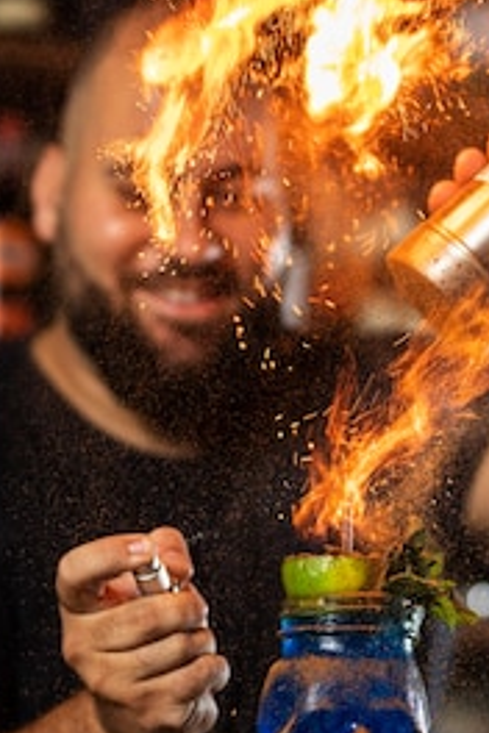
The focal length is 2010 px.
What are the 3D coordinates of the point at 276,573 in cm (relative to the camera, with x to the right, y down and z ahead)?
(2, 13, 130)

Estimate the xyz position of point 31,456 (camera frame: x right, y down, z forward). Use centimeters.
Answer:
(-15, 6, 145)

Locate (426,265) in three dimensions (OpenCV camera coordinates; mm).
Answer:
(111, -62, 1219)

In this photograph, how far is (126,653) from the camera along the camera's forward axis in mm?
1243

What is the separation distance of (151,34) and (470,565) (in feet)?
1.49

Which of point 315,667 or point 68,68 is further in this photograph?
point 68,68

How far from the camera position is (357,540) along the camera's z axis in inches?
52.8

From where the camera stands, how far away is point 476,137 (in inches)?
56.7

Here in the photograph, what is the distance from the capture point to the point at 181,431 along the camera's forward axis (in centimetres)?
139

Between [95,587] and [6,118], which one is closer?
[95,587]

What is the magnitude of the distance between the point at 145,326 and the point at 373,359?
167 mm

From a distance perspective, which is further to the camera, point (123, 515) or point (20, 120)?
point (20, 120)

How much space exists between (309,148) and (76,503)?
12.0 inches

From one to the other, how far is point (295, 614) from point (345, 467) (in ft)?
0.69

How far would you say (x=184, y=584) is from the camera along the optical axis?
1.30m

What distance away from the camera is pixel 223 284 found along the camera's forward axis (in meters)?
1.42

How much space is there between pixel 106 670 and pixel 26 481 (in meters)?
0.24

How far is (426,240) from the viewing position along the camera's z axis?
1221mm

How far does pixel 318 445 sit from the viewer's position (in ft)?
4.51

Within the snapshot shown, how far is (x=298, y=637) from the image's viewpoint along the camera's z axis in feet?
3.86

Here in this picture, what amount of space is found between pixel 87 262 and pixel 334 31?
25cm

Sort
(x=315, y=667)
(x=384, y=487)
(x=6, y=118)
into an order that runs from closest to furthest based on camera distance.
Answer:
1. (x=315, y=667)
2. (x=384, y=487)
3. (x=6, y=118)

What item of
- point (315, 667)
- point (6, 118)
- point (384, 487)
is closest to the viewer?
point (315, 667)
